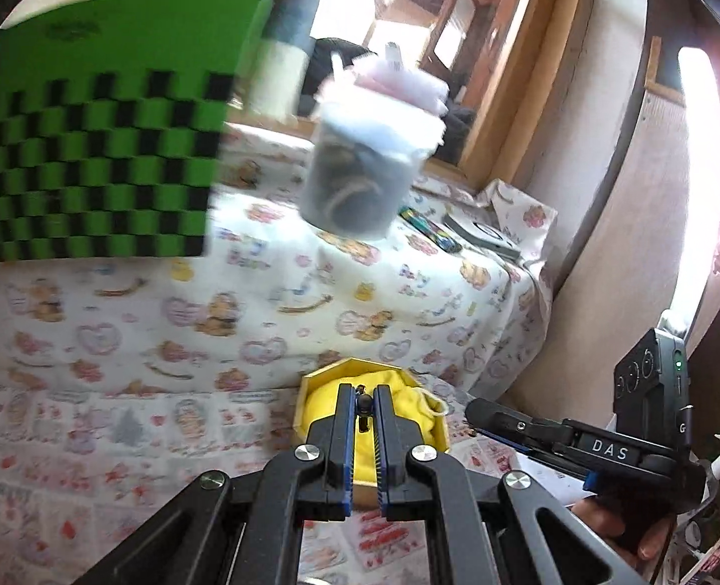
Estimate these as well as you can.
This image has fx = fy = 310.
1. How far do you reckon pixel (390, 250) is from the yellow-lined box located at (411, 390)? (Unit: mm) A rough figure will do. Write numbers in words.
one hundred nineteen millimetres
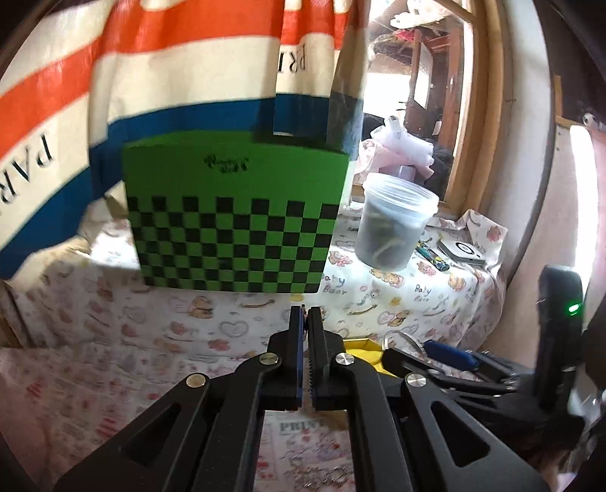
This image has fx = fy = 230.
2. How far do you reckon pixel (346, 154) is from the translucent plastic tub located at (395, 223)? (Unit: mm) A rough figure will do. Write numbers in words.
one hundred twenty millimetres
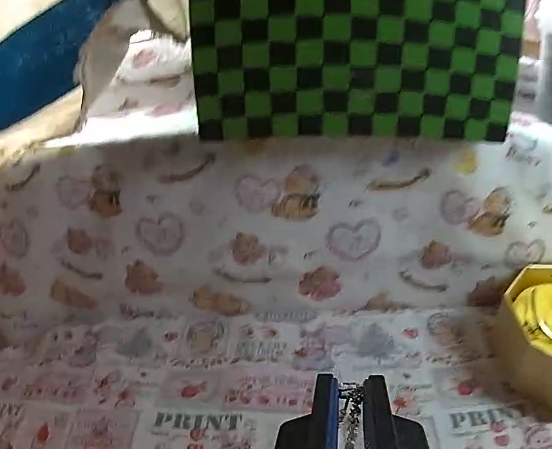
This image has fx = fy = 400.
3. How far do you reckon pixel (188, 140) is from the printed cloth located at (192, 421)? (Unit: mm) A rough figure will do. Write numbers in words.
one hundred sixty-five millimetres
